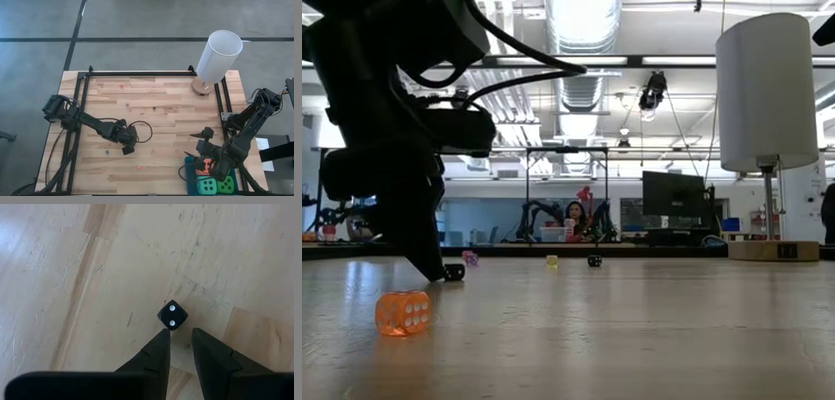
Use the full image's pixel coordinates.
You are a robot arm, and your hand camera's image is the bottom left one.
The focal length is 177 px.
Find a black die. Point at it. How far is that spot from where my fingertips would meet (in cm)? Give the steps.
Where the fingertips would meet: at (183, 334), depth ≈ 11.0 cm
Black die: at (172, 314), depth ≈ 10.3 cm
Ahead = object depth − fingertip depth = 10.3 − 11.0 = -0.7 cm
Right of the fingertips ≈ -0.6 cm
Down from the fingertips ≈ -1.3 cm
Distance = √(ahead² + right² + down²) = √((-0.7)² + (-0.6)² + (-1.3)²) = 1.6 cm
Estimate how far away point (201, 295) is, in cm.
11.3
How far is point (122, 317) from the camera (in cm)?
11.5
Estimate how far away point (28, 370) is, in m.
0.118
